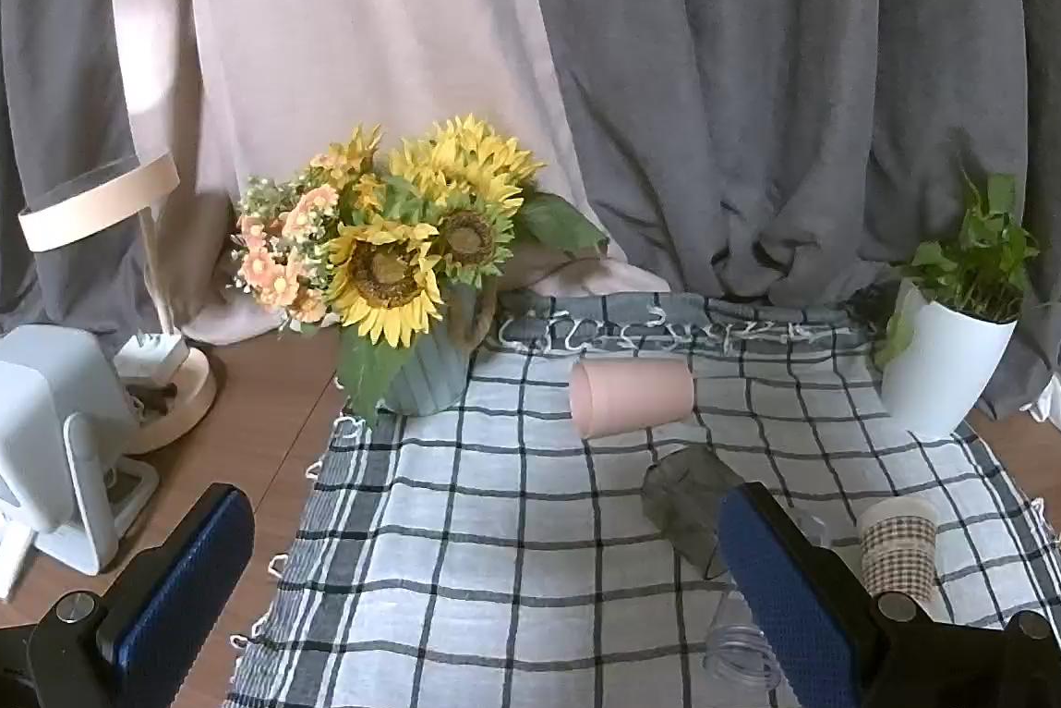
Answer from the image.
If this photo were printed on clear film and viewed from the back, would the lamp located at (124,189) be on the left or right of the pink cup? right
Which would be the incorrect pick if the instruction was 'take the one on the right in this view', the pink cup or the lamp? the lamp
